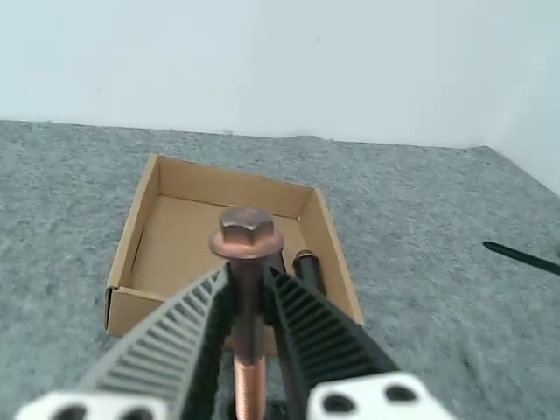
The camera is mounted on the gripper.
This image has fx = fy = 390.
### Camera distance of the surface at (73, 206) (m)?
~0.336 metres.

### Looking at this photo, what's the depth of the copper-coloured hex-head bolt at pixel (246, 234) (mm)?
~109 millimetres.

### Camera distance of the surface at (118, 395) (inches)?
~2.9 inches.

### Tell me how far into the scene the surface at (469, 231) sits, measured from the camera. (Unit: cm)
~45.6 centimetres.

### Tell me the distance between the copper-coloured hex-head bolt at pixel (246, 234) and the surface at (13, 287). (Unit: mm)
~229 millimetres.

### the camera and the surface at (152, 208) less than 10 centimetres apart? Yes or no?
No.

